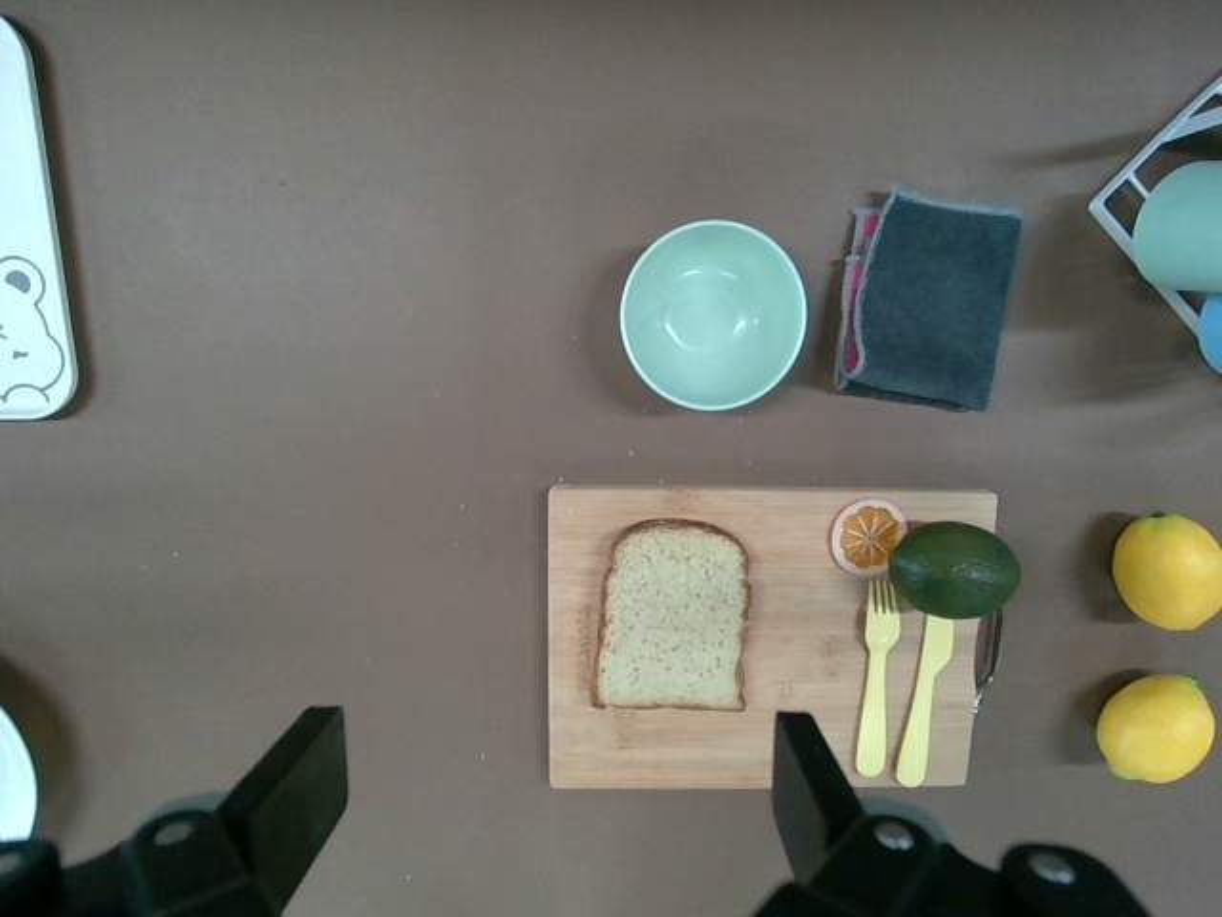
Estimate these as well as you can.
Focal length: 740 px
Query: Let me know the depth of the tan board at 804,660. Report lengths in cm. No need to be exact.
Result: approx. 56cm
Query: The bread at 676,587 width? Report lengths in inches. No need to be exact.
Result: approx. 4in
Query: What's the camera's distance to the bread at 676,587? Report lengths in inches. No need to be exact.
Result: approx. 21in
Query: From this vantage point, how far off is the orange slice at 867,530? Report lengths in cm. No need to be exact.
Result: approx. 53cm
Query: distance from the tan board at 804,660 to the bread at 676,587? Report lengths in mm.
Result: approx. 118mm
